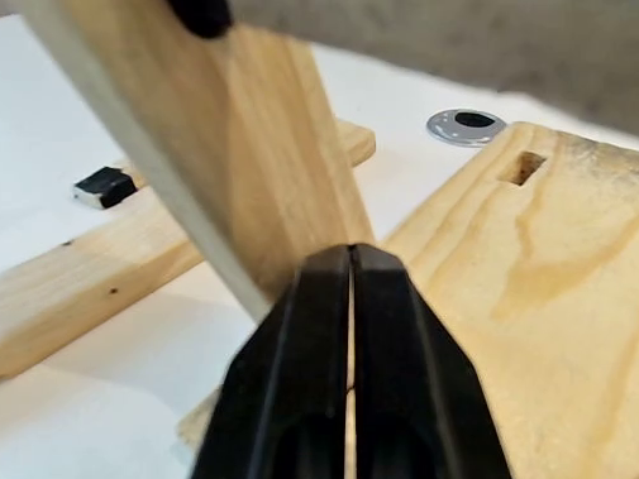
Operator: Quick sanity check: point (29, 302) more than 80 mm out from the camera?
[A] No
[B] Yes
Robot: [B] Yes
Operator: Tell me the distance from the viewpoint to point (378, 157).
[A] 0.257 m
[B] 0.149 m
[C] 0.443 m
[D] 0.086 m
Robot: [A] 0.257 m
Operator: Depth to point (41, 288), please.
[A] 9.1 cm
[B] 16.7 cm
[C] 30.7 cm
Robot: [B] 16.7 cm
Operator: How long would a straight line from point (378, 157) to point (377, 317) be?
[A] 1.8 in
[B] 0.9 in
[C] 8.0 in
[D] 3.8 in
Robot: [C] 8.0 in
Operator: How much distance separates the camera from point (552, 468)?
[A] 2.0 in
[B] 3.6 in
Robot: [B] 3.6 in
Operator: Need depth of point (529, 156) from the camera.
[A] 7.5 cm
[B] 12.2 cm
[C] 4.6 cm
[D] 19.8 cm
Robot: [D] 19.8 cm
